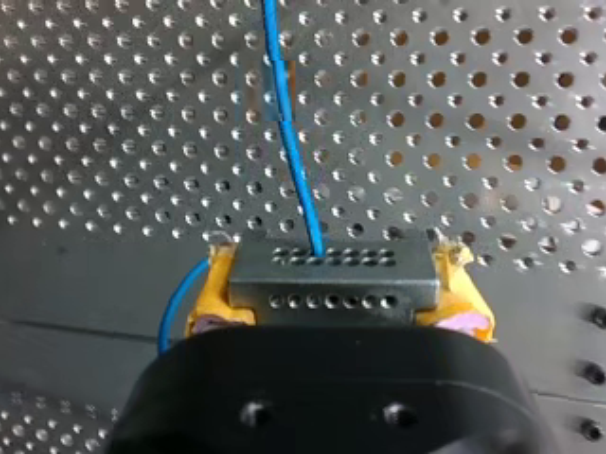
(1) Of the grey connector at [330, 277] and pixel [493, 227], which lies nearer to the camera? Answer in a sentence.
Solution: The grey connector at [330, 277] is nearer the lens.
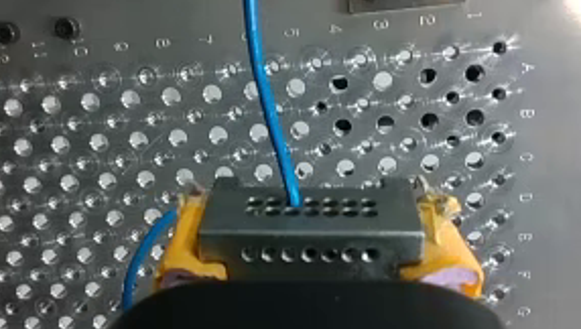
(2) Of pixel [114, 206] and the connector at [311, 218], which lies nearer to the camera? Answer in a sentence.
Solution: The connector at [311, 218] is nearer the lens.
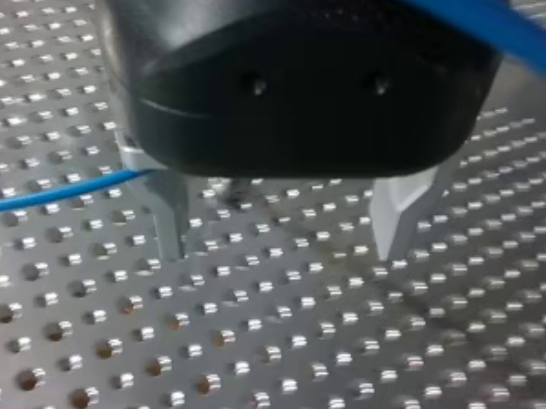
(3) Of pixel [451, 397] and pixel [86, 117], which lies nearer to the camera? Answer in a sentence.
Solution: Pixel [451, 397] is nearer the lens.
